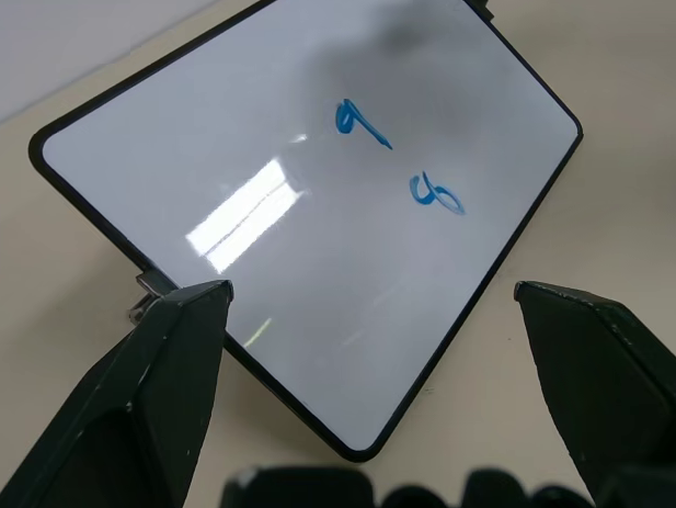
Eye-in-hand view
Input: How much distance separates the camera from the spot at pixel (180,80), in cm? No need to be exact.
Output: 19 centimetres
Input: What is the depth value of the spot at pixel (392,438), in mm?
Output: 187 millimetres
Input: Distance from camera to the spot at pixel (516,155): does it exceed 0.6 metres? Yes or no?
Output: No
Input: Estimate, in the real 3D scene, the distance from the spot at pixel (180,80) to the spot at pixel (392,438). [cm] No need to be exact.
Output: 18 centimetres
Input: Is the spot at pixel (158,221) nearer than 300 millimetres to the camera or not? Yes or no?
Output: Yes
